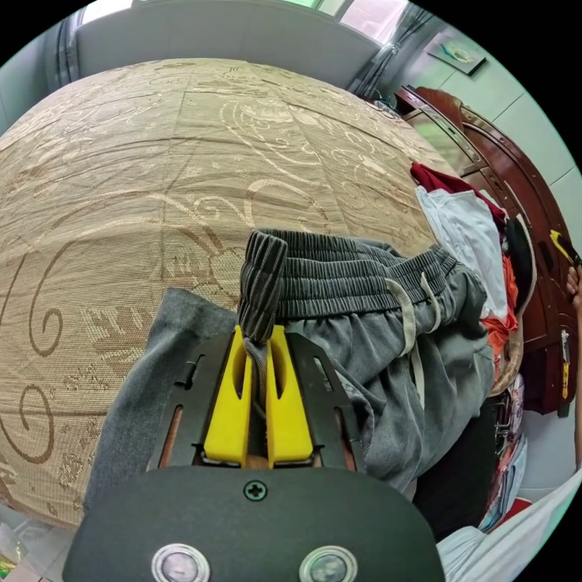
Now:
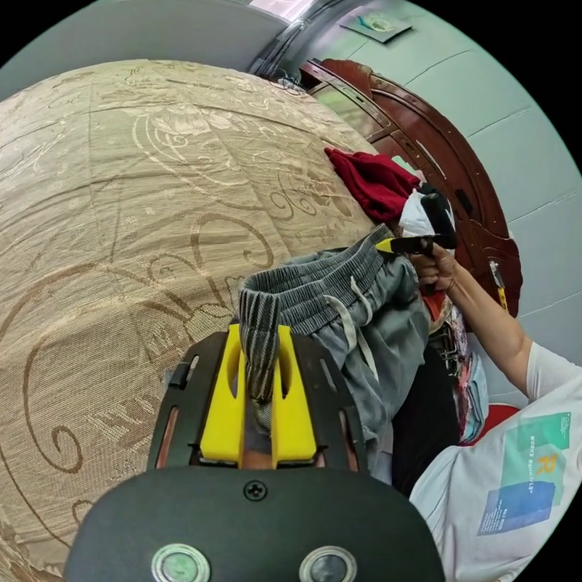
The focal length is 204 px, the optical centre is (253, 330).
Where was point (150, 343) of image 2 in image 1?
[169, 263]
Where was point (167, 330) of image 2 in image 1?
[190, 257]
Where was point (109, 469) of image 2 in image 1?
[73, 366]
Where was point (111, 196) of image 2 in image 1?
[185, 149]
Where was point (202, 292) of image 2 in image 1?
[239, 236]
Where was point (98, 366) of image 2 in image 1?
[113, 269]
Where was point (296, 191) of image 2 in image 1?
[372, 190]
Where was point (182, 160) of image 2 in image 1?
[260, 138]
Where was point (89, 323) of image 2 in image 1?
[124, 233]
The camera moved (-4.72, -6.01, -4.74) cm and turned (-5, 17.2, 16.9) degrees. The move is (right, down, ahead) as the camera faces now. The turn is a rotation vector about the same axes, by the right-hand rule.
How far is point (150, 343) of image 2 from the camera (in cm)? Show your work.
In image 1: (169, 263)
Lens distortion: too large to triangulate
Depth by eye ~ 19.6 cm
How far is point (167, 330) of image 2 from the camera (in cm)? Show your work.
In image 1: (190, 257)
Lens distortion: small
Without the rotation = (190, 257) rotated by (5, -17.2, -16.9) degrees = (83, 258)
Disparity in x = 83 - 167 = -84 px
Pixels from centre = 83 - 253 = -170 px
Depth = (focal length * move right - pixels from centre * move ahead) / disparity = (204 * (-4.72) - (-170) * (-4.74)) / (-84) = (-962.88 - 805.8) / (-84) = -1768.68 / (-84) = 21.1 cm
